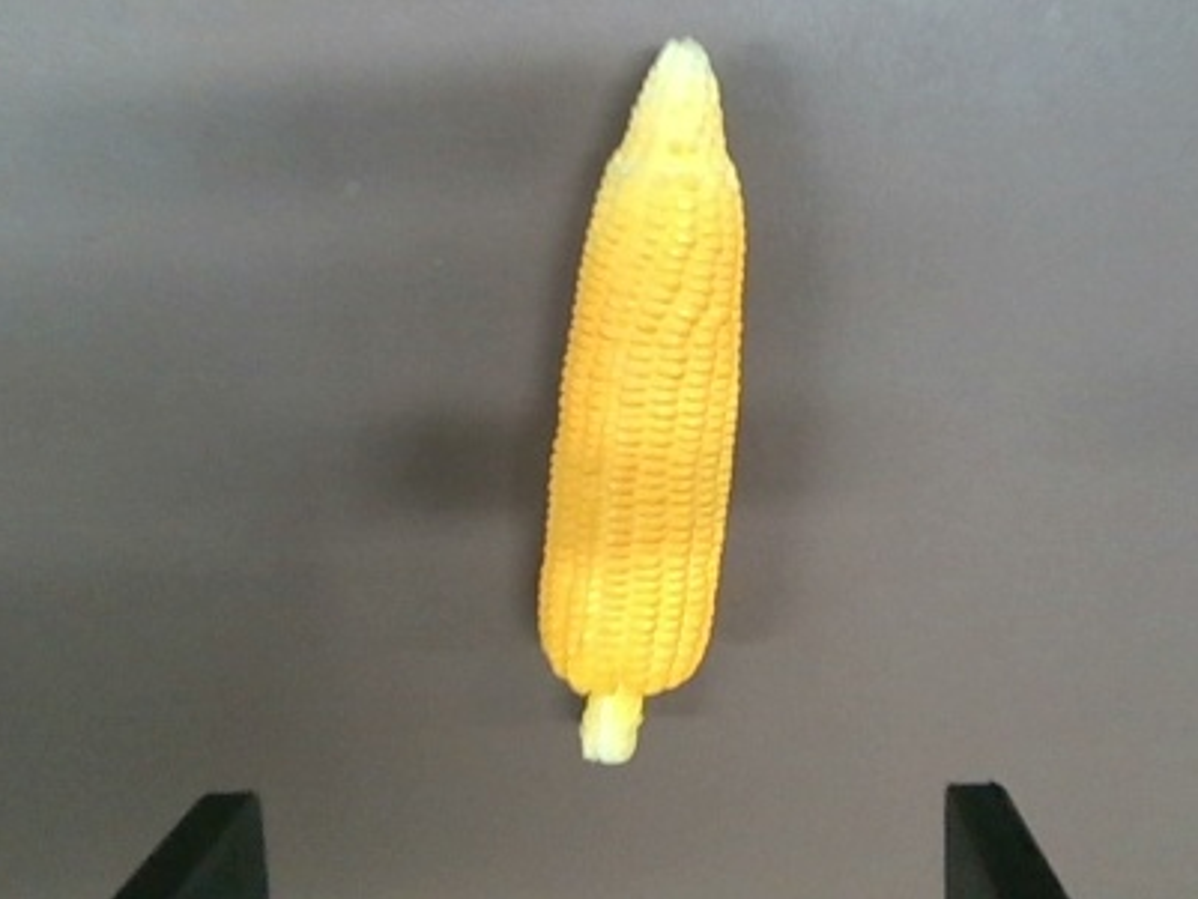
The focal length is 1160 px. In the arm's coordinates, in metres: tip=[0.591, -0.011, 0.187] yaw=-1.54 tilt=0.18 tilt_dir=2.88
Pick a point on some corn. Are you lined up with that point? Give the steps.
Corn: at (649, 389)
Spot straight below the gripper: (666, 453)
Gap right in the picture: about -0.003 m
Gap up in the picture: about 0.017 m
Picture right, in the arm's axes = (cos(yaw), sin(yaw)) = (cos(-1.54), sin(-1.54)) = (0.031, -1.000)
Picture up, in the arm's axes = (-sin(yaw), cos(yaw)) = (1.000, 0.031)
Move = gap right * picture right + gap up * picture up = -0.003 * (0.031, -1.000) + 0.017 * (1.000, 0.031) = (0.017, 0.004) m
Goal = tip + move = (0.591, -0.011) + (0.017, 0.004) = (0.608, -0.007) m
Length of the move = sqrt(0.017^2 + 0.004^2) = 0.017 m
Lined up (within 0.02 m)? 0.017 < 0.02, so yes
